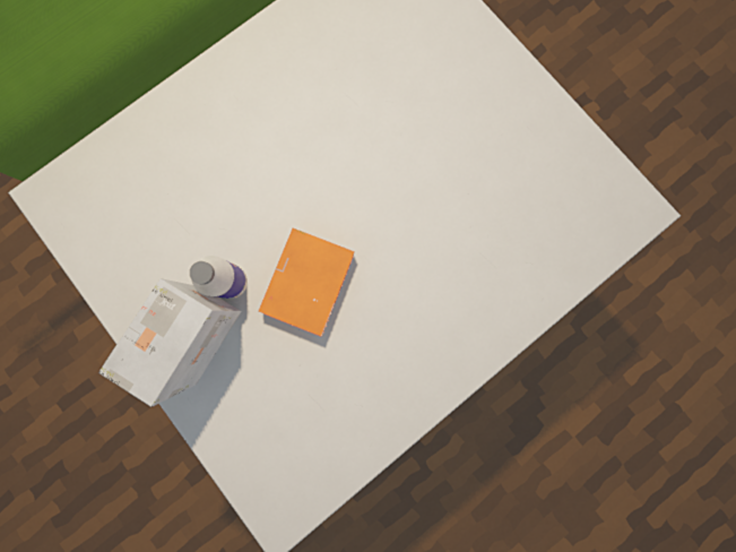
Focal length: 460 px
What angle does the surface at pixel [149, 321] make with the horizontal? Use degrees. 0 degrees
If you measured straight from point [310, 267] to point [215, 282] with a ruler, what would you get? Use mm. 157 mm
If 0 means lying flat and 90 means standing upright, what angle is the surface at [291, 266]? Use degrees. 0 degrees
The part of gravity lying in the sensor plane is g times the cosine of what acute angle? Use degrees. 84 degrees
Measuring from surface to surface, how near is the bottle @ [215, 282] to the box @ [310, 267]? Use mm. 40 mm
